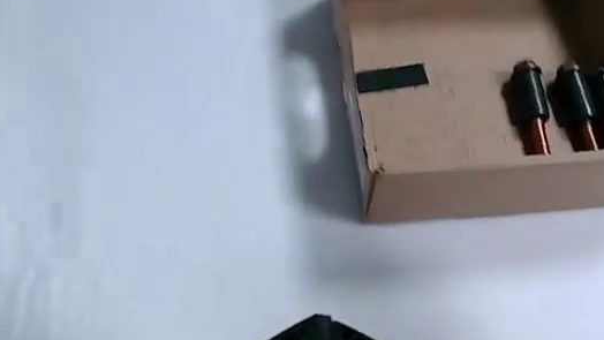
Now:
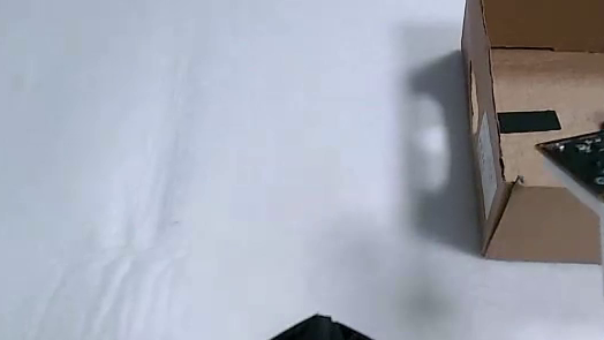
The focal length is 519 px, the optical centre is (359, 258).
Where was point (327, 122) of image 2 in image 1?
[204, 93]
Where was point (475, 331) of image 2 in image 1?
[361, 291]
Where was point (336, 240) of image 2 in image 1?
[229, 220]
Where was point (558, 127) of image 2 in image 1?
[426, 82]
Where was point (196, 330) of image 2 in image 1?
[109, 327]
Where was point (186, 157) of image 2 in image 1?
[62, 147]
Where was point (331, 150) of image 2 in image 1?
[212, 124]
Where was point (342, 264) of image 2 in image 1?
[238, 244]
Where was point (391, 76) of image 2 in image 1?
[263, 34]
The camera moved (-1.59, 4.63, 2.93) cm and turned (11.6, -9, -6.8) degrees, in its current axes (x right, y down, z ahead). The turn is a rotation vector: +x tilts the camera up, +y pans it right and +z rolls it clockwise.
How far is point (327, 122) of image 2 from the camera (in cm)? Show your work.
Same point in image 1: (204, 93)
Lens distortion: small
With the camera's turn undone = (204, 93) rotated by (-11.6, 9, 6.8) degrees = (307, 195)
Disparity in y = 195 - 122 = 73 px
Pixels from centre = 195 - 258 = -63 px
Depth = (focal length * move down - pixels from centre * move ahead) / disparity = (519 * 4.63 - (-63) * 2.93) / 73 = (2402.97 - (-184.59)) / 73 = 2587.56 / 73 = 35.4 cm
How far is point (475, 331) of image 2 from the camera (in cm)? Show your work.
Same point in image 1: (361, 291)
Lens distortion: small
With the camera's turn undone = (361, 291) rotated by (-11.6, 9, 6.8) degrees = (434, 405)
Disparity in y = 405 - 331 = 74 px
Pixels from centre = 405 - 258 = 147 px
Depth = (focal length * move down - pixels from centre * move ahead) / disparity = (519 * 4.63 - 147 * 2.93) / 74 = (2402.97 - 430.71) / 74 = 1972.26 / 74 = 26.7 cm
